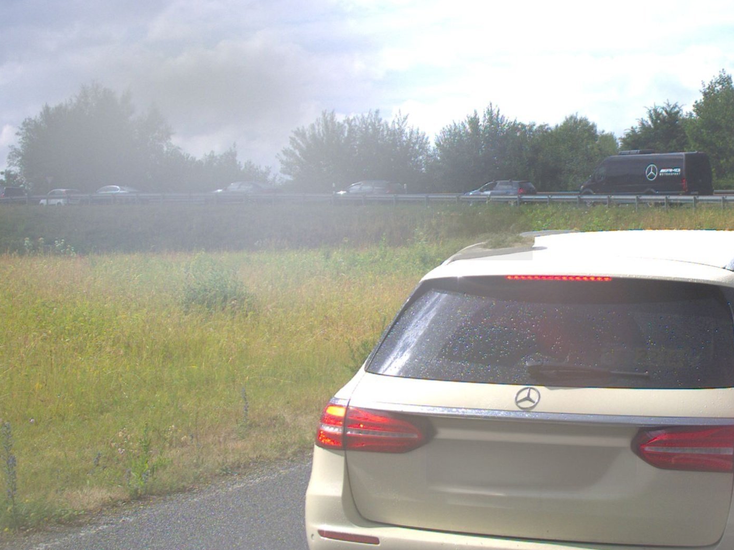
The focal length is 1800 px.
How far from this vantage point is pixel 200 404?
15.1 meters

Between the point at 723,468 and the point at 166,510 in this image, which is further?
the point at 166,510

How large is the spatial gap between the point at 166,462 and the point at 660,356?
662 cm

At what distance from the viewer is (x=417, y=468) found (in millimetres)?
5619

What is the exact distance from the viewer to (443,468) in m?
5.59

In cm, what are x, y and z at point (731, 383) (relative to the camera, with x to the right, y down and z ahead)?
(109, 32, 536)

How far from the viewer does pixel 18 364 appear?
1766cm

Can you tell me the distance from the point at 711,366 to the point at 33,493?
6.34 meters

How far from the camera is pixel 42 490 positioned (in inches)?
434

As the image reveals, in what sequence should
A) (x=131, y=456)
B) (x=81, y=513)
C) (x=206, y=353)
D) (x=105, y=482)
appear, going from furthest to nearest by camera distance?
(x=206, y=353) → (x=131, y=456) → (x=105, y=482) → (x=81, y=513)

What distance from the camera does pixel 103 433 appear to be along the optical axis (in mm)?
13330

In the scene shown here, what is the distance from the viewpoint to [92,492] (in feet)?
34.5

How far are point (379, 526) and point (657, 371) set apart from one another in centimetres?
102

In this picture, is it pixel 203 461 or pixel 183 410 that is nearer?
pixel 203 461

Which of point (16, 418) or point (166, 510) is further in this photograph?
point (16, 418)

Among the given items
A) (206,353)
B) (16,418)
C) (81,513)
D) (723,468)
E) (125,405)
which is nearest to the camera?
(723,468)

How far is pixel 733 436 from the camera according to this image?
5.28 meters

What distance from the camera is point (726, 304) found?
536 centimetres

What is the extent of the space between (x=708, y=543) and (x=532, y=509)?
21.1 inches

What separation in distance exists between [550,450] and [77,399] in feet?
32.7

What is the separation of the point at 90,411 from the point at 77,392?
313mm

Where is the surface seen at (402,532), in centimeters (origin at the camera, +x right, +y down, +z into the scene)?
(11, 81, 565)

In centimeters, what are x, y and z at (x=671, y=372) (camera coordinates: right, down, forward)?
(90, 29, 532)
